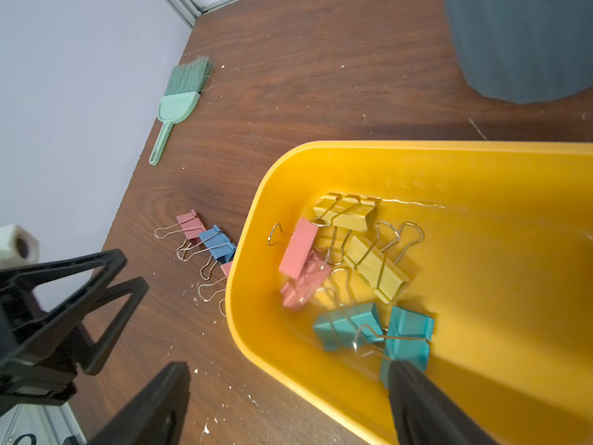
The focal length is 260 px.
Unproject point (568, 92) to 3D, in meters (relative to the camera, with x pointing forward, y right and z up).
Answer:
(0.191, 0.181, 0.081)

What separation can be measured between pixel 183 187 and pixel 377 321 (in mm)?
343

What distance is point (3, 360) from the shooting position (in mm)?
138

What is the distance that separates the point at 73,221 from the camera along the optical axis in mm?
463

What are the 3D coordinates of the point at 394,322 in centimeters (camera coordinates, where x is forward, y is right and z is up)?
(19.9, 7.2, -6.9)

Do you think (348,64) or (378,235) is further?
(348,64)

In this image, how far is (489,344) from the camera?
180 millimetres

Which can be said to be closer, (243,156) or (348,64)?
(348,64)

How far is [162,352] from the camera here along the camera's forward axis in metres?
0.323

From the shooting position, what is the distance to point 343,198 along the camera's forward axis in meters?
0.257

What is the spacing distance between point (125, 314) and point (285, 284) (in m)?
0.143

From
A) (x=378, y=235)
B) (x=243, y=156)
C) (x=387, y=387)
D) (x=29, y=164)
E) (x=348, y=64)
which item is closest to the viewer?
(x=387, y=387)

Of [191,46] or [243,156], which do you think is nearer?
[243,156]

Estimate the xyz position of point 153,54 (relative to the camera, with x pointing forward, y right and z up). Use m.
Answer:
(0.528, -0.295, 0.322)

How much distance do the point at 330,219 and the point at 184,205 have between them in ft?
0.832

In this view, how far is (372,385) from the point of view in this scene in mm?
196

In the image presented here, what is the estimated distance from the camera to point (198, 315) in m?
0.312

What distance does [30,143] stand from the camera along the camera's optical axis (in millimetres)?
406

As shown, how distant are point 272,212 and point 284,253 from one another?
3.8cm

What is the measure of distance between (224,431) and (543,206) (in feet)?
1.021

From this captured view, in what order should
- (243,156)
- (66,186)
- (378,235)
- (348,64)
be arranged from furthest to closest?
(66,186) > (243,156) > (348,64) > (378,235)

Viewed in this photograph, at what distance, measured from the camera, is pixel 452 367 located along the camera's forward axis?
185mm

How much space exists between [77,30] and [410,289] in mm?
624
